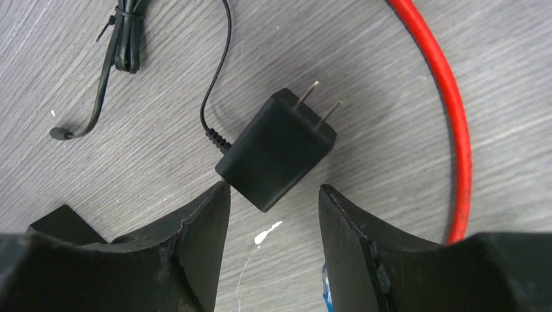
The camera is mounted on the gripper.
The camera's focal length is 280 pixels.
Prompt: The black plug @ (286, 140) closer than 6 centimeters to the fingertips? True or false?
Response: True.

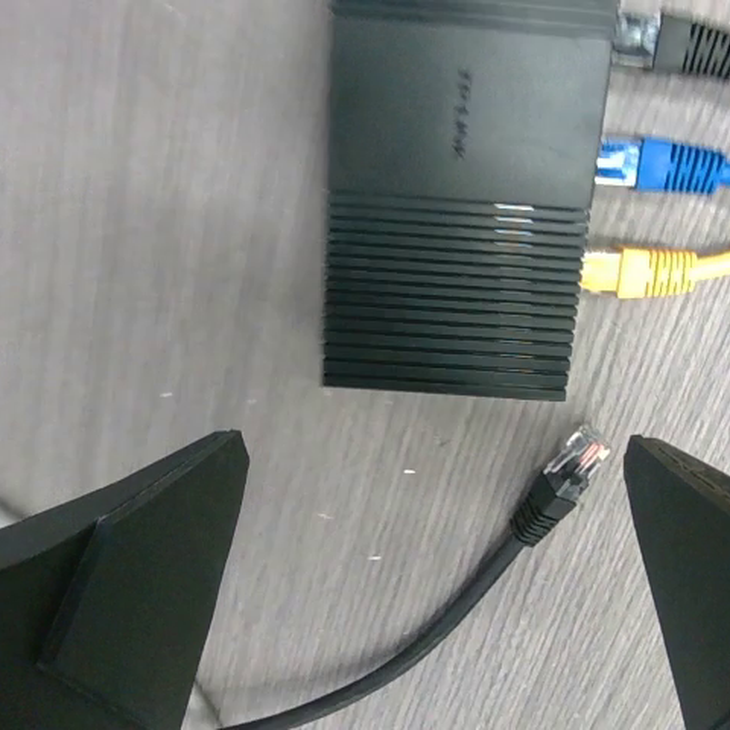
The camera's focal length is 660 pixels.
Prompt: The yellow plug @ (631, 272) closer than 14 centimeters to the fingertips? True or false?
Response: True.

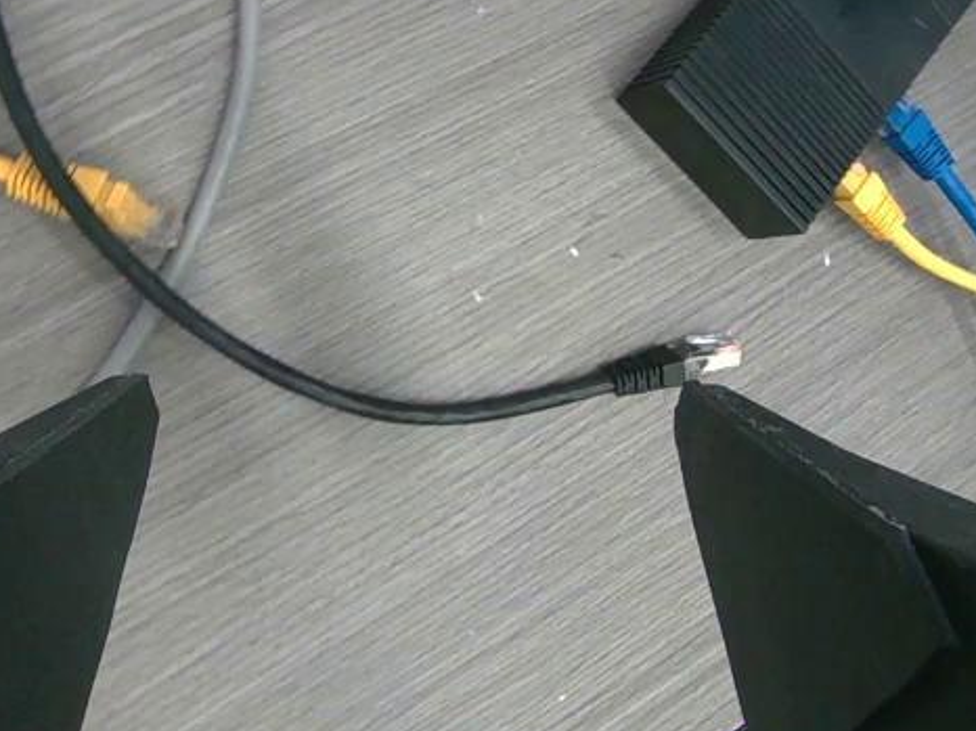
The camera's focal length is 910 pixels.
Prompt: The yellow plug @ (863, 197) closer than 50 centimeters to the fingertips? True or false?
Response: True.

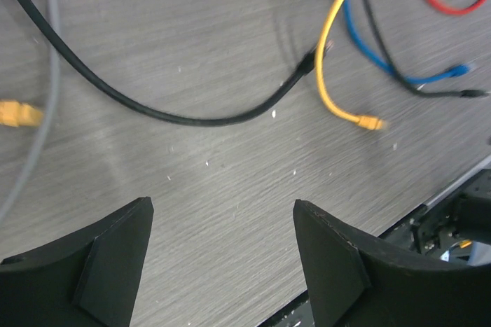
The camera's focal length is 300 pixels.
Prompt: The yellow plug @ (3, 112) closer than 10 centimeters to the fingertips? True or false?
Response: False.

